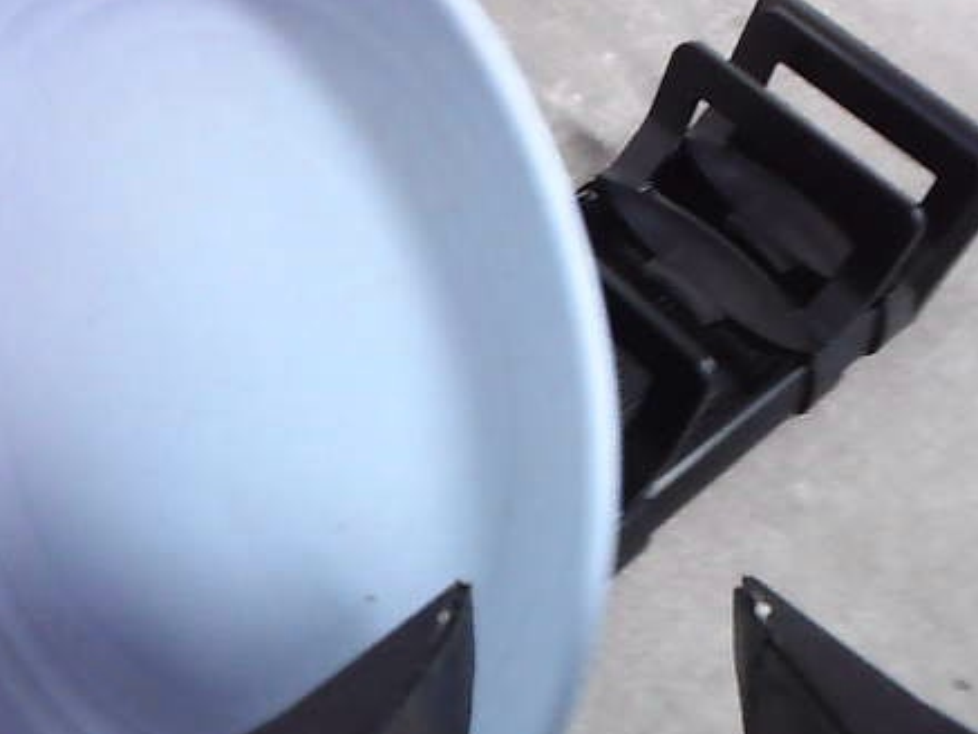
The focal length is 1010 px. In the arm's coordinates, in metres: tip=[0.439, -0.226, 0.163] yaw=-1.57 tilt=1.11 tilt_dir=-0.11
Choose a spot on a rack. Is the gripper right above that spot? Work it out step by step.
Rack: pixel (811, 231)
Going straight down, the gripper lands at: (596, 634)
Offset right in the picture ≈ 0.098 m
Offset up in the picture ≈ 0.227 m
Picture right, in the arm's axes = (cos(yaw), sin(yaw)) = (cos(-1.57), sin(-1.57)) = (0.001, -1.000)
Picture up, in the arm's axes = (-sin(yaw), cos(yaw)) = (1.000, 0.001)
Move = offset right * picture right + offset up * picture up = 0.098 * (0.001, -1.000) + 0.227 * (1.000, 0.001) = (0.227, -0.098) m
Target = tip + move = (0.439, -0.226) + (0.227, -0.098) = (0.666, -0.324) m
Length of the move = sqrt(0.227^2 + (-0.098)^2) = 0.247 m
Lined up (within 0.02 m)? 0.247 >= 0.02, so no
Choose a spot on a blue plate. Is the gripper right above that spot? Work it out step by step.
Blue plate: pixel (207, 321)
Going straight down, the gripper lands at: (596, 634)
Offset right in the picture ≈ -0.070 m
Offset up in the picture ≈ 0.073 m
Picture right, in the arm's axes = (cos(yaw), sin(yaw)) = (cos(-1.57), sin(-1.57)) = (0.001, -1.000)
Picture up, in the arm's axes = (-sin(yaw), cos(yaw)) = (1.000, 0.001)
Move = offset right * picture right + offset up * picture up = -0.070 * (0.001, -1.000) + 0.073 * (1.000, 0.001) = (0.073, 0.070) m
Target = tip + move = (0.439, -0.226) + (0.073, 0.070) = (0.512, -0.156) m
Length of the move = sqrt(0.073^2 + 0.070^2) = 0.101 m
Lined up (within 0.02 m)? 0.101 >= 0.02, so no
